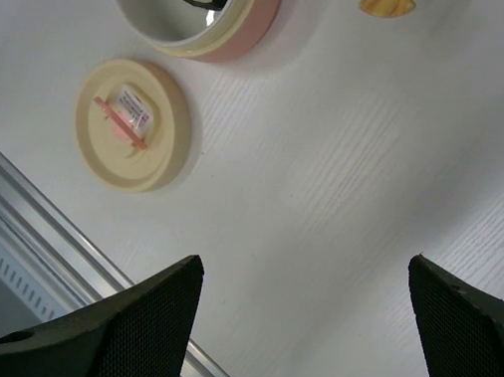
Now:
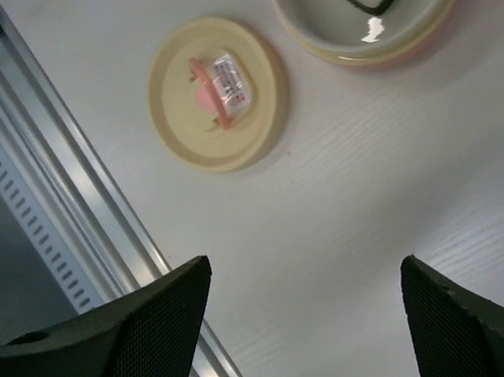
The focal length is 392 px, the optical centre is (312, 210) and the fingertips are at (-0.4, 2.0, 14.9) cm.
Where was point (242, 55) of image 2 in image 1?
[138, 83]
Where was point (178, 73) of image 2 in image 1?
[96, 115]
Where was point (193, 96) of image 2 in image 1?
[111, 130]
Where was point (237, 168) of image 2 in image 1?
[161, 179]
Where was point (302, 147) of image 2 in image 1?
[210, 144]
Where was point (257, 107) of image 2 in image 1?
[162, 122]
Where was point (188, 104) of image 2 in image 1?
[109, 138]
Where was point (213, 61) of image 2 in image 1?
[118, 95]
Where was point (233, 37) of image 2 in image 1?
[127, 71]
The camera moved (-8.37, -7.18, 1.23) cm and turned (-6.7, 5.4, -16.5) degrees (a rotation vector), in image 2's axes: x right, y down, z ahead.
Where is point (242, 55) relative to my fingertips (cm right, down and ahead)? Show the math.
In image 1: (138, 83)
Lens distortion: small
Corrected for the turn = (138, 83) rotated by (6.7, -5.4, 16.5) degrees = (137, -32)
Shift in x = 137 - 242 = -105 px
Pixels from centre = 137 - 312 = -175 px
Depth = (focal length × move right - pixels from centre × move ahead) / shift = (392 × (-8.37) - (-175) × 1.23) / (-105) = (-3281.04 - (-215.25)) / (-105) = -3065.79 / (-105) = 29.2 cm
Right of the camera = (x - centre x) × depth / focal length = (242 - 312) × 29.2 / 392 = -5.2 cm
Down from the camera = (y - centre y) × depth / focal length = (55 - 210) × 29.2 / 392 = -11.5 cm
Offset = (right, down, depth) - fingertips = (-5.2, -11.5, 29.2) - (-0.4, 2.0, 14.9) = (-4.8, -13.5, 14.3) cm
Is that point where the fingertips would close? no
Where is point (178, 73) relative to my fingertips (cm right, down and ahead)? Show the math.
In image 1: (96, 115)
Lens distortion: small
Corrected for the turn = (96, 115) rotated by (6.7, -5.4, 16.5) degrees = (81, -12)
Shift in x = 81 - 178 = -97 px
Pixels from centre = 81 - 312 = -231 px
Depth = (focal length × move right - pixels from centre × move ahead) / shift = (392 × (-8.37) - (-231) × 1.23) / (-97) = (-3281.04 - (-284.13)) / (-97) = -2996.91 / (-97) = 30.9 cm
Right of the camera ≈ -10.7 cm
Down from the camera ≈ -10.9 cm
Offset = (right, down, depth) - fingertips = (-10.7, -10.9, 30.9) - (-0.4, 2.0, 14.9) = (-10.3, -12.9, 16.0) cm
Is that point where the fingertips would close? no
